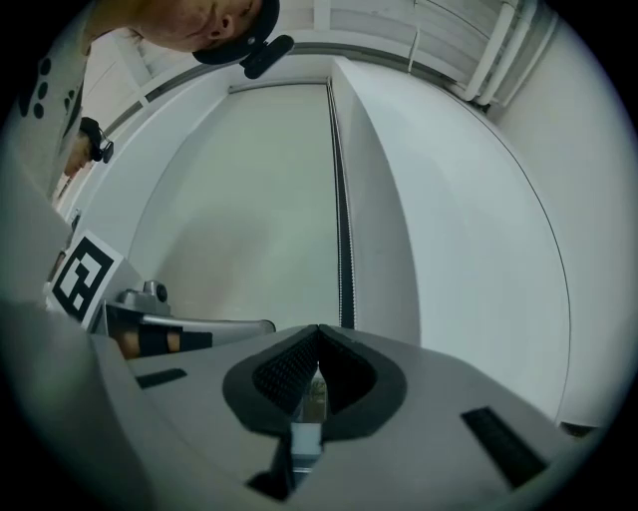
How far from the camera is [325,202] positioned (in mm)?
381

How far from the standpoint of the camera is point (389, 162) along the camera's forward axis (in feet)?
0.530

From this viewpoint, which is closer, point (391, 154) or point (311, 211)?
point (391, 154)

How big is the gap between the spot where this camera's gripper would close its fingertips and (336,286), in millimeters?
216

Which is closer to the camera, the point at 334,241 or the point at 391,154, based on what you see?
the point at 391,154

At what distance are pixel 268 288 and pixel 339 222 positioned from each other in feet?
0.746

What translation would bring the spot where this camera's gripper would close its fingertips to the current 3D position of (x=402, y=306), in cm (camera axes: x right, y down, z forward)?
(8.8, 0.0, 2.7)

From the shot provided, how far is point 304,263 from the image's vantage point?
0.329 metres

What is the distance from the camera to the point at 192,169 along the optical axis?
40.8cm

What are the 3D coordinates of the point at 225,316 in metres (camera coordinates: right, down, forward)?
(-0.202, 0.138, 0.281)

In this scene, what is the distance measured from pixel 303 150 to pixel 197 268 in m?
0.470

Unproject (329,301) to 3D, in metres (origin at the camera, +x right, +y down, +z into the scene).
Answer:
(0.021, 0.102, 0.307)

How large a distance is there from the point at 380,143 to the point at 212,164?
1.759ft

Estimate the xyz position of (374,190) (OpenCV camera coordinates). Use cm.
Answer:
(8.2, -9.4, 20.9)

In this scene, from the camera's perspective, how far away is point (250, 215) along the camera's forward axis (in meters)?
0.359

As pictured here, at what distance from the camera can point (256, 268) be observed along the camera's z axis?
0.319 meters

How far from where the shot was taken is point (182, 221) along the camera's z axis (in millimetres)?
344

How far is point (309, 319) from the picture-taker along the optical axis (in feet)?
0.963

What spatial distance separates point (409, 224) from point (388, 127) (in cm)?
19.4

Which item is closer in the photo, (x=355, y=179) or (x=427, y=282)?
(x=427, y=282)

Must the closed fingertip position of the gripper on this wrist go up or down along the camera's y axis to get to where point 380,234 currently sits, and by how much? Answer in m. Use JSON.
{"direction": "up", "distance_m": 0.079}

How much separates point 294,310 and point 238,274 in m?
0.147

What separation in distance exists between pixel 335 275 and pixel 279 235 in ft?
0.523

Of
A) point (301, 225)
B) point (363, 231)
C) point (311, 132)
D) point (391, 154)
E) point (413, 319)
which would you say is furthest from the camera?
point (311, 132)

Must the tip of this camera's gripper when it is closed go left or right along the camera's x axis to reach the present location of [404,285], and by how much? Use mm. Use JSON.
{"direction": "right", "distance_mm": 88}

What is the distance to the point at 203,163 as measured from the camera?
1.368 feet

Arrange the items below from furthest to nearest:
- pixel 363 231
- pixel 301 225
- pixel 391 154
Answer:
pixel 301 225 > pixel 363 231 > pixel 391 154
